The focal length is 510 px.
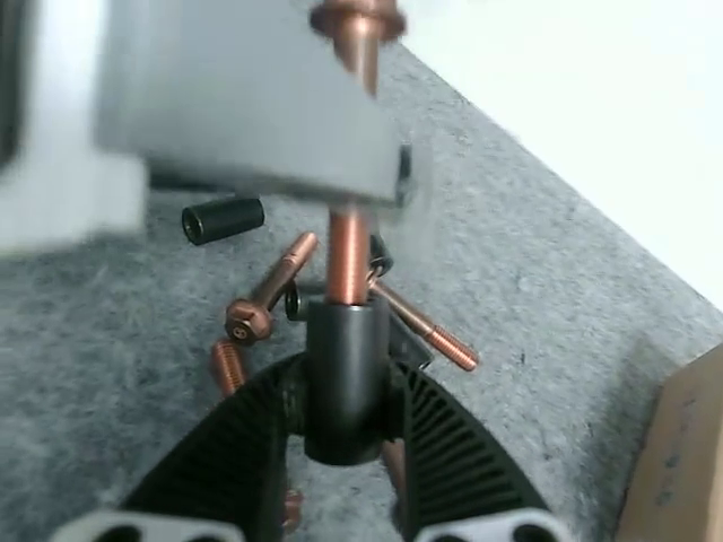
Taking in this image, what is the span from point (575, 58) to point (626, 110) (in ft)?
0.186

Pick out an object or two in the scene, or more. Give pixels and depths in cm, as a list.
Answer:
- black sleeve (342,351): 10.3 cm

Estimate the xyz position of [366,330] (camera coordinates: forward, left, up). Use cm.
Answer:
(10.5, 0.2, -1.2)

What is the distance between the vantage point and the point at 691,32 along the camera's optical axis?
0.354m

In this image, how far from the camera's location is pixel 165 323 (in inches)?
7.90

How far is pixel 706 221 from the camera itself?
391mm

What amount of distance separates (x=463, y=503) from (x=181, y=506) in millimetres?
42

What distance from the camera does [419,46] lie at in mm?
472

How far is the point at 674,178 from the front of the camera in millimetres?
393

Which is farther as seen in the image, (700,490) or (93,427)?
(700,490)

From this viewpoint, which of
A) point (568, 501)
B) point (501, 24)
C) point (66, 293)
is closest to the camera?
point (66, 293)

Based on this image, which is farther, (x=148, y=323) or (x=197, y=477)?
(x=148, y=323)

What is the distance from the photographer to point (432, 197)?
0.338m

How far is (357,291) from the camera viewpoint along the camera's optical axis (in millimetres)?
107

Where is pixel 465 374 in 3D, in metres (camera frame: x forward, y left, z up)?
(0.250, -0.045, -0.050)

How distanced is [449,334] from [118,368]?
0.145 metres

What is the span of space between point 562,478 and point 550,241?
7.08 inches

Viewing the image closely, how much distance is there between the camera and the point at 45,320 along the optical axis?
182mm
